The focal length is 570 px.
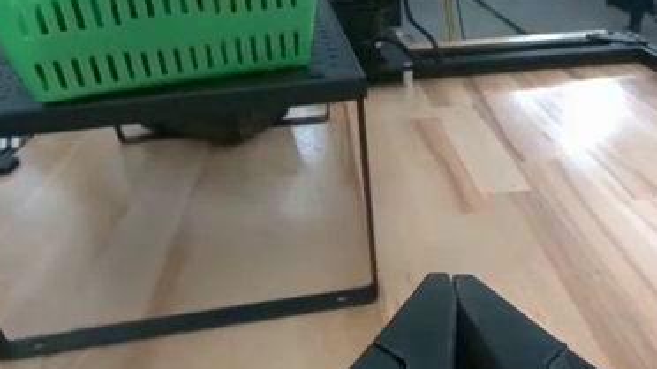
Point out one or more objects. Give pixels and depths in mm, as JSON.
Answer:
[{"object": "green bin", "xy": [147, 20], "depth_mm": 262}]

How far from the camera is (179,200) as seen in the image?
1.576 feet

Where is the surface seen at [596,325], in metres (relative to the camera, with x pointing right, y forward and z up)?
(0.147, 0.297, -0.078)

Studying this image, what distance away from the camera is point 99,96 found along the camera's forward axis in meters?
0.279

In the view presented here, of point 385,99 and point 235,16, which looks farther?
point 385,99

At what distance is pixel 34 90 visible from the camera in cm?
26.9

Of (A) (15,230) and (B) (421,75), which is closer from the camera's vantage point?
(A) (15,230)

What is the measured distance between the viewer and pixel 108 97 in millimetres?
278

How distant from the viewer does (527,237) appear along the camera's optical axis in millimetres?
380

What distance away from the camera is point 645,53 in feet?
2.279

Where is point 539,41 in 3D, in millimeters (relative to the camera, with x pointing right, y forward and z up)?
(287, 752, 195)

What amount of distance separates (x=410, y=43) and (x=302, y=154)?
0.960 ft

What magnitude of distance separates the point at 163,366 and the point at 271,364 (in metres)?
0.057

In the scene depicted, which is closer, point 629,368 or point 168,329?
point 629,368

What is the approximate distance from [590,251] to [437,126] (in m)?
0.248

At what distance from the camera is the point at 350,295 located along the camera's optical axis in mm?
347

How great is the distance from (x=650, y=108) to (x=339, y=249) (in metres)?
0.394

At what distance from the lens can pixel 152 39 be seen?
0.266 m
